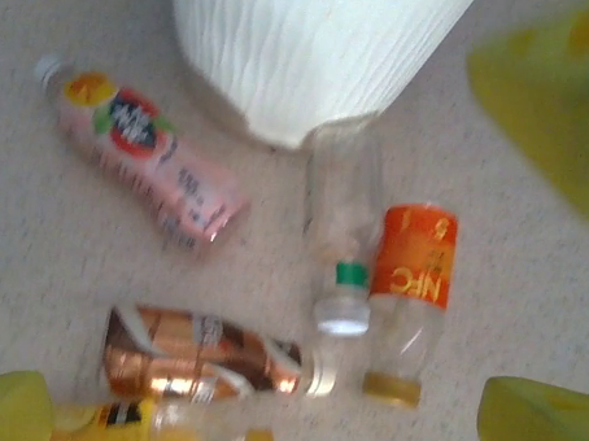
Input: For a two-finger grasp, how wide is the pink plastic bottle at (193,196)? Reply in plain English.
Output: The pink plastic bottle at (193,196) measures 5.7 centimetres across.
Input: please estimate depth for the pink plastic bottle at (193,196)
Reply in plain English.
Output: Measured from the camera, the pink plastic bottle at (193,196) is 36.6 centimetres away.
